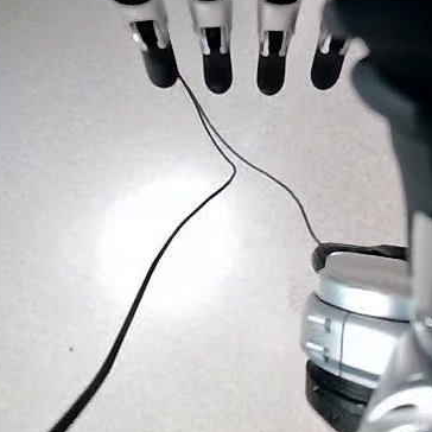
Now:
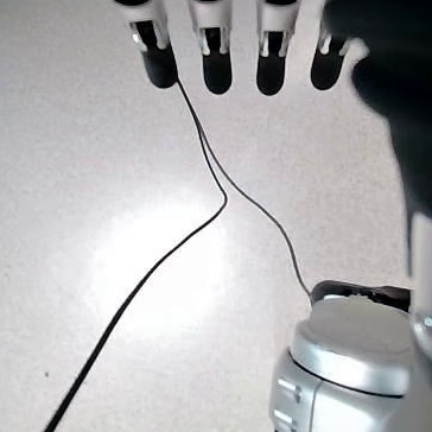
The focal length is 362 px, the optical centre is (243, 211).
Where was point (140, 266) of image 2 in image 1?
[148, 244]
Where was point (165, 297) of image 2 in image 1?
[175, 270]
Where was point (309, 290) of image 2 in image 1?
[312, 251]
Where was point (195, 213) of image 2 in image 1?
[196, 190]
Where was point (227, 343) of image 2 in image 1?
[236, 308]
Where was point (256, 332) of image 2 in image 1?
[263, 296]
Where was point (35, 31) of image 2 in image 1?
[18, 19]
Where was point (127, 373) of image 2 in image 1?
[146, 342]
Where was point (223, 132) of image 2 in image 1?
[216, 109]
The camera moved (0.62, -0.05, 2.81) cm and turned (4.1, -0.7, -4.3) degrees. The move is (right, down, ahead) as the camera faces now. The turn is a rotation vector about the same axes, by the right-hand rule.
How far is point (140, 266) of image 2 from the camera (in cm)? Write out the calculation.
Match in image 1: (148, 244)
Lens distortion: small
Without the rotation = (148, 244) rotated by (-4.1, 0.7, 4.3) degrees = (149, 263)
Shift in x = 149 − 140 = 9 px, too small to triangulate
Estimated depth ≈ 56.8 cm
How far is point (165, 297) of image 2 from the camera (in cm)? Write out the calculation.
Match in image 1: (175, 270)
Lens distortion: small
Without the rotation = (175, 270) rotated by (-4.1, 0.7, 4.3) degrees = (173, 292)
Shift in x = 173 − 165 = 8 px, too small to triangulate
Estimated depth ≈ 54.9 cm
